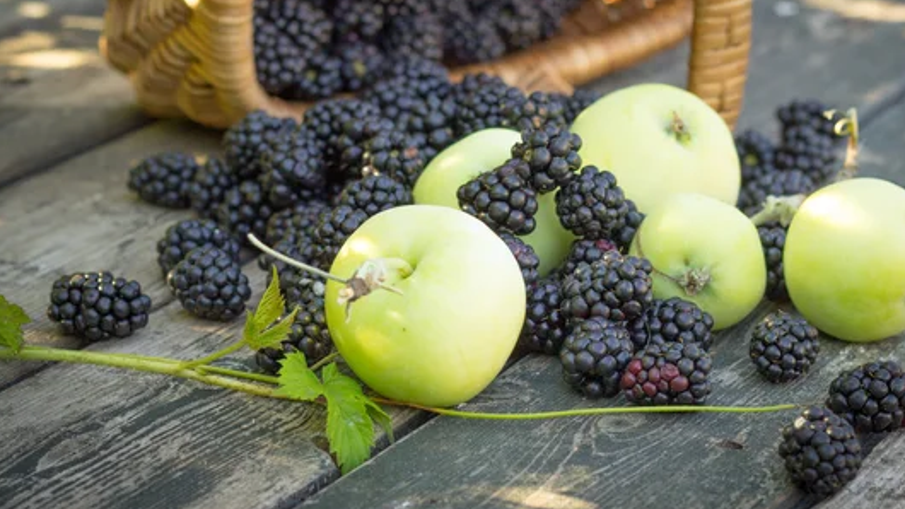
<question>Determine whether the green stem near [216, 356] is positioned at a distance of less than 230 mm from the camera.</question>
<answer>no</answer>
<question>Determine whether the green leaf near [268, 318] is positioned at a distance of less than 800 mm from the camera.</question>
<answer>yes</answer>
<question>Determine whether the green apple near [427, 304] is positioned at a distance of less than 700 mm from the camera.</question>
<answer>yes</answer>
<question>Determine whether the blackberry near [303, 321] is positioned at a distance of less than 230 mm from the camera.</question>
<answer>no</answer>
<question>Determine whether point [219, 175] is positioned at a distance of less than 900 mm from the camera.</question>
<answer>yes</answer>
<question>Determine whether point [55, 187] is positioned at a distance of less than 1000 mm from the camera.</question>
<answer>yes</answer>
